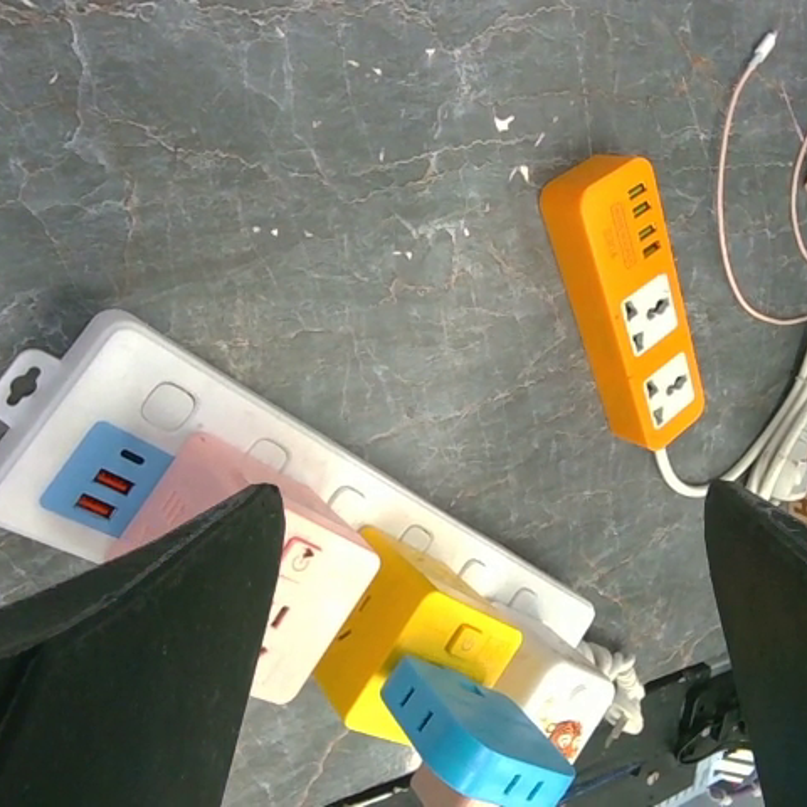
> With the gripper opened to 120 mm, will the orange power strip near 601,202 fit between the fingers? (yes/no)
yes
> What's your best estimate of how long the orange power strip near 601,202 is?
161 mm
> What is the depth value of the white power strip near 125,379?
239 mm
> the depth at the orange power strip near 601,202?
339 mm
